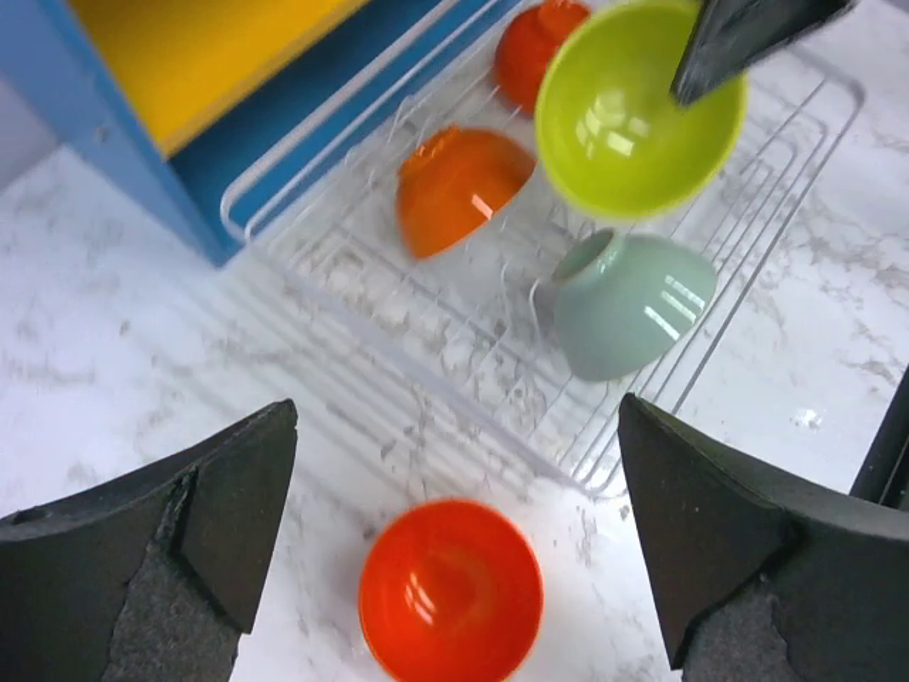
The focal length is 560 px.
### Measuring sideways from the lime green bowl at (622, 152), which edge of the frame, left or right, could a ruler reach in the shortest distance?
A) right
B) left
A) right

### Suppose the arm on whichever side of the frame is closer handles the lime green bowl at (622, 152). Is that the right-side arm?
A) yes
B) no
A) yes

